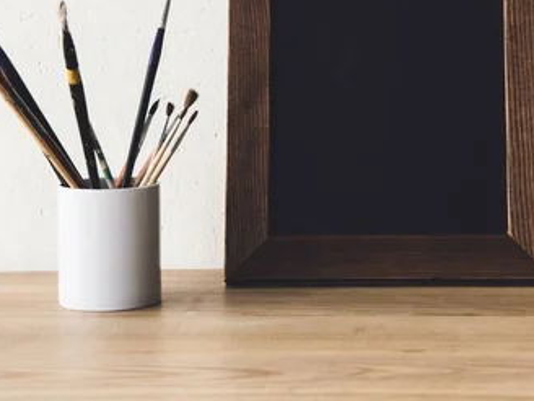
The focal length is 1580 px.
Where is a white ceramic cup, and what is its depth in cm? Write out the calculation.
Location: (108, 248)
Edge pixels: (105, 310), (113, 189)
Apparent size = √((113 - 105)² + (310 - 189)²) = 121 px
Real size ≈ 9.6 cm
Depth = focal length × real size / apparent size = 1580 × 9.6 / 121 = 125.4 cm
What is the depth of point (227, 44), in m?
1.413
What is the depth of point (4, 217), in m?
1.418
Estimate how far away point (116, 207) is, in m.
1.256
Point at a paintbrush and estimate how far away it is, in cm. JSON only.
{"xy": [147, 92], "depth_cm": 129.1}
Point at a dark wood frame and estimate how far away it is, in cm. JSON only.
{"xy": [518, 74], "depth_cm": 137.5}
